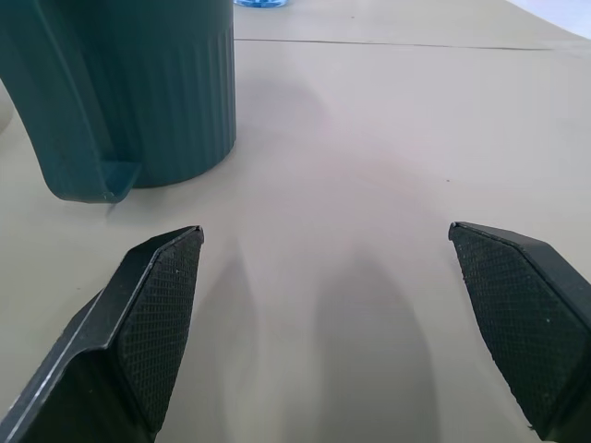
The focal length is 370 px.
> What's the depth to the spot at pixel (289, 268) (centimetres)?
12.7 cm
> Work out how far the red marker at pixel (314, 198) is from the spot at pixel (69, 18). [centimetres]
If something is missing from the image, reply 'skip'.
skip
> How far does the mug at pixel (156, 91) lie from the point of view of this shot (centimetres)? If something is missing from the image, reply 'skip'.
12.0 cm
